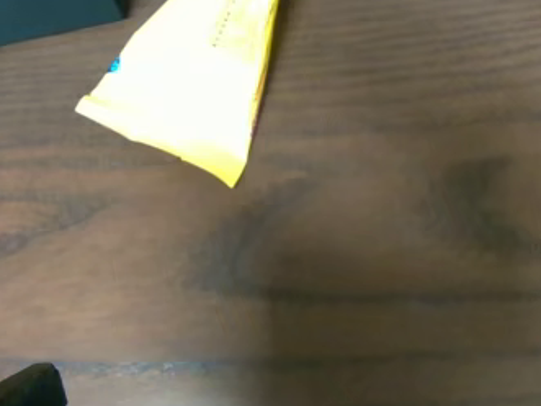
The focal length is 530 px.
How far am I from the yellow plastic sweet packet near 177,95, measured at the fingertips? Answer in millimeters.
My estimate: 144 millimeters.

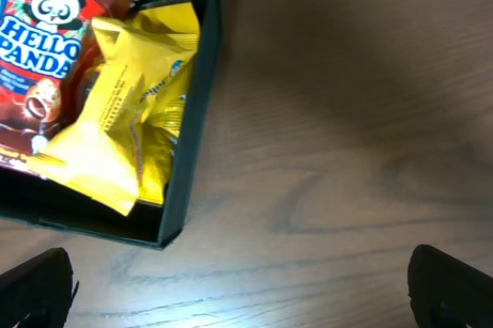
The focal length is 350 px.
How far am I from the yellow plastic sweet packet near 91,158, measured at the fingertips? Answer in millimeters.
My estimate: 134 millimeters.

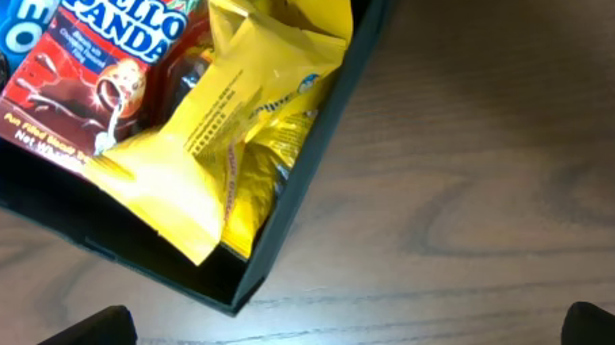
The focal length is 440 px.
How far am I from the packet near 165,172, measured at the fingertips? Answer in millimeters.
My estimate: 136 millimeters.

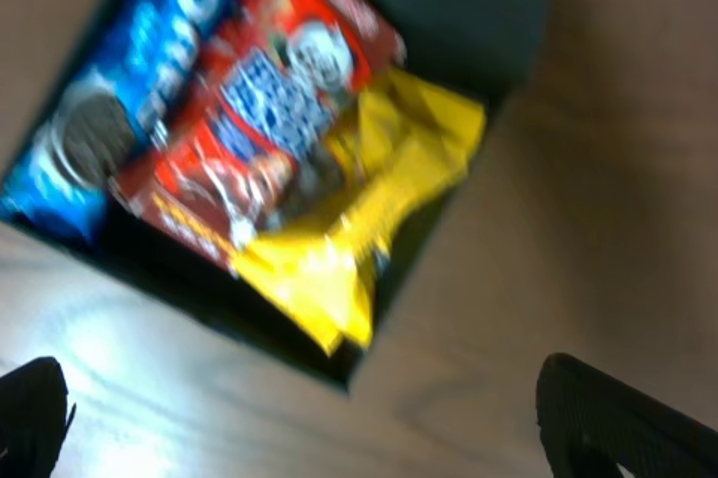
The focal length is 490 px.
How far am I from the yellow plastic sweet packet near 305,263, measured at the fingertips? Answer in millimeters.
My estimate: 119 millimeters.

